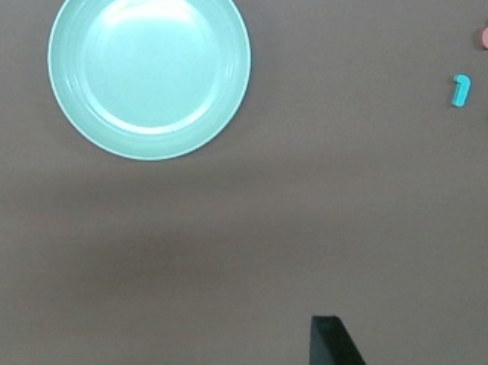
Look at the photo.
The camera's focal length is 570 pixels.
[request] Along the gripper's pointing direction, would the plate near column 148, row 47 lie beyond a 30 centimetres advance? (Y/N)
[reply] Y
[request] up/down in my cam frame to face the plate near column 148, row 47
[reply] up
